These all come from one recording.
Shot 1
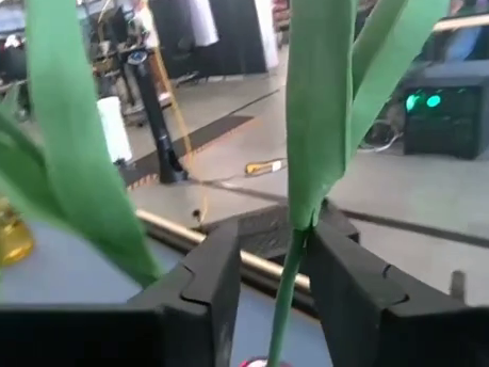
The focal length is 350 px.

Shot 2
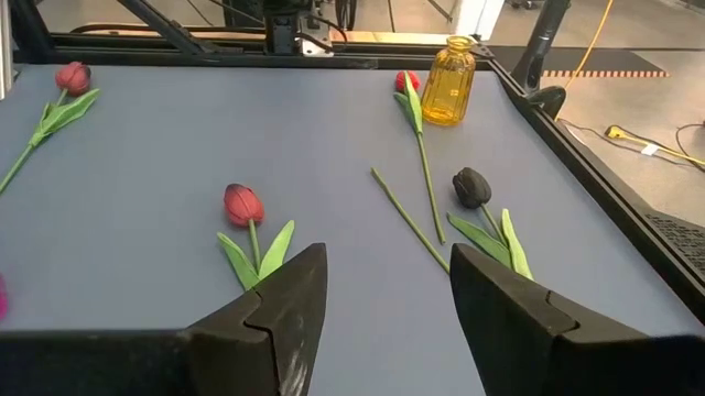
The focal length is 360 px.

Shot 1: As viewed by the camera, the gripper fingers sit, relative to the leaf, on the right.
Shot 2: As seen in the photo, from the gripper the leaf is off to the right.
